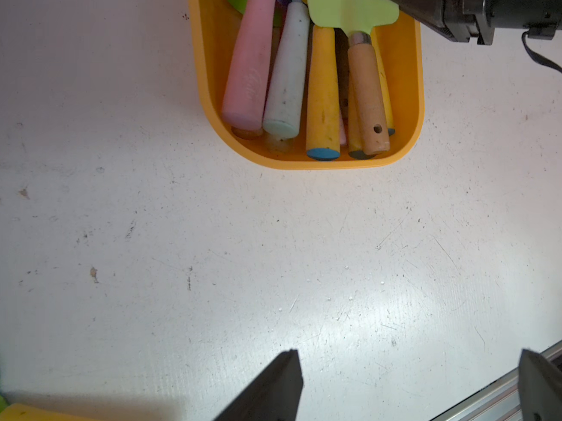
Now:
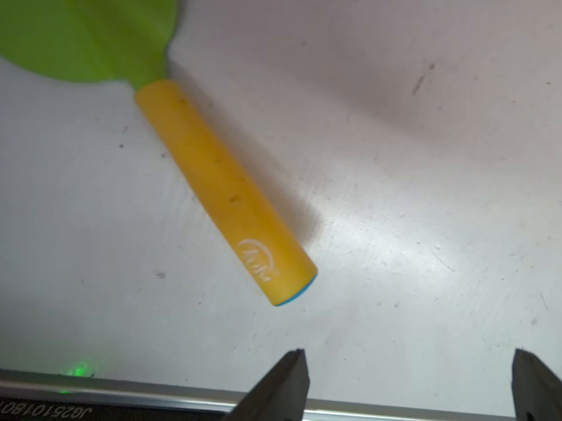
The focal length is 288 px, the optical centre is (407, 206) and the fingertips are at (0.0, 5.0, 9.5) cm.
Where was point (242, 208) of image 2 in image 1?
out of view
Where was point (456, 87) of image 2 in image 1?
[216, 266]
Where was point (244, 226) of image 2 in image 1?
out of view
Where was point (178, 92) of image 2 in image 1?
[18, 408]
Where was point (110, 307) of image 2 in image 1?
out of view
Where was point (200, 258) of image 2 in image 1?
out of view
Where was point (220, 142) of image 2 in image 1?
[61, 416]
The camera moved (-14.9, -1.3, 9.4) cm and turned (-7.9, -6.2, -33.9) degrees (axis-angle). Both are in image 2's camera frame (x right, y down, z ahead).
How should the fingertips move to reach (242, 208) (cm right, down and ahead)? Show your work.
In image 1: out of view, so can't triangulate
Estimated depth ~ 12.3 cm
Right of the camera = (x - centre x) * depth / focal length = (242 - 407) * 12.3 / 288 = -7.0 cm
Down from the camera = (y - centre y) * depth / focal length = (208 - 206) * 12.3 / 288 = 0.1 cm
Offset = (right, down, depth) - fingertips = (-7.0, 0.1, 12.3) - (0.0, 5.0, 9.5) = (-7.0, -4.9, 2.8) cm
If I closed now, would that point be between the fingertips? no
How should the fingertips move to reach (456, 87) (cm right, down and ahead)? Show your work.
In image 1: (216, 266)
Lens distortion: small
With the camera's turn undone = (216, 266) rotated by (7.9, 6.2, 33.9) degrees = (266, 124)
Shift in x = 266 - 456 = -190 px
Pixels from centre = 266 - 407 = -141 px
Depth = (focal length * move right - pixels from centre * move ahead) / shift = (288 * (-14.9) - (-141) * 9.4) / (-190) = (-4291.2 - (-1325.4)) / (-190) = -2965.8 / (-190) = 15.6 cm
Right of the camera ~ 2.7 cm
Down from the camera ~ -6.0 cm
Offset = (right, down, depth) - fingertips = (2.7, -6.0, 15.6) - (0.0, 5.0, 9.5) = (2.7, -11.0, 6.1) cm
If I closed now, would that point be between the fingertips? no
